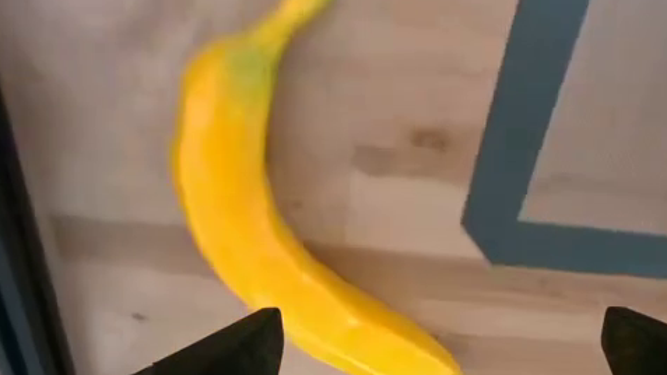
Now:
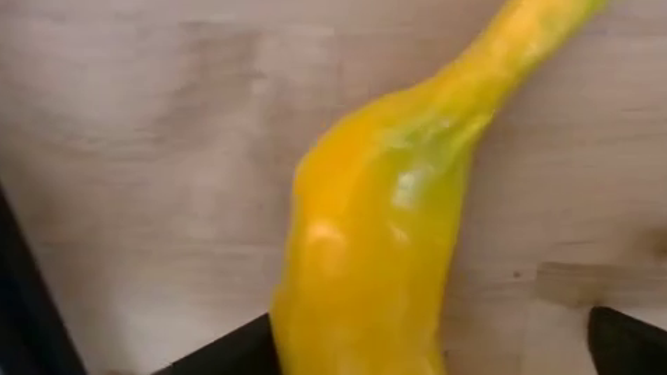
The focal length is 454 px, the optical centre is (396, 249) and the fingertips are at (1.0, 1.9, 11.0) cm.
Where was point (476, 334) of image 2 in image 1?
[319, 190]
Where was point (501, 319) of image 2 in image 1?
[333, 181]
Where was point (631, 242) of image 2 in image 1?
[402, 135]
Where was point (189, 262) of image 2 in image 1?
[134, 122]
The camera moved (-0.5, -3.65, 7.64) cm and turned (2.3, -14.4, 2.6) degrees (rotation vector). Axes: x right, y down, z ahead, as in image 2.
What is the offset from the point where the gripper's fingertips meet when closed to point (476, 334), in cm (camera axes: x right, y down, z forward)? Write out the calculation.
Match in image 1: (319, 190)
Lens distortion: small
Without the rotation = (319, 190) rotated by (-2.3, 14.4, -2.6) degrees = (432, 210)
Disparity in y = 210 - 334 = -124 px
Pixels from centre = 210 - 249 = -39 px
Depth = (focal length × move down - pixels from centre × move ahead) / disparity = (454 × (-3.65) - (-39) × 7.64) / (-124) = (-1657.1 - (-297.96)) / (-124) = -1359.14 / (-124) = 11.0 cm
Right of the camera = (x - centre x) × depth / focal length = (476 - 396) × 11.0 / 454 = 1.9 cm
Down from the camera = (y - centre y) × depth / focal length = (334 - 249) × 11.0 / 454 = 2.1 cm
From the fingertips = (right, down, depth) - fingertips = (1.9, 2.1, 11.0) - (1.0, 1.9, 11.0) = (0.9, 0.2, 0.0) cm
Would closing now pinch that exact spot? yes
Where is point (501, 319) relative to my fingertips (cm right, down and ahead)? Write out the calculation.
Match in image 1: (333, 181)
Lens distortion: small
Without the rotation = (333, 181) rotated by (-2.3, 14.4, -2.6) degrees = (445, 200)
Disparity in y = 200 - 319 = -119 px
Pixels from centre = 200 - 249 = -49 px
Depth = (focal length × move down - pixels from centre × move ahead) / disparity = (454 × (-3.65) - (-49) × 7.64) / (-119) = (-1657.1 - (-374.36)) / (-119) = -1282.74 / (-119) = 10.8 cm
Right of the camera = (x - centre x) × depth / focal length = (501 - 396) × 10.8 / 454 = 2.5 cm
Down from the camera = (y - centre y) × depth / focal length = (319 - 249) × 10.8 / 454 = 1.7 cm
From the fingertips = (right, down, depth) - fingertips = (2.5, 1.7, 10.8) - (1.0, 1.9, 11.0) = (1.5, -0.2, -0.2) cm
Would closing now pinch that exact spot? yes
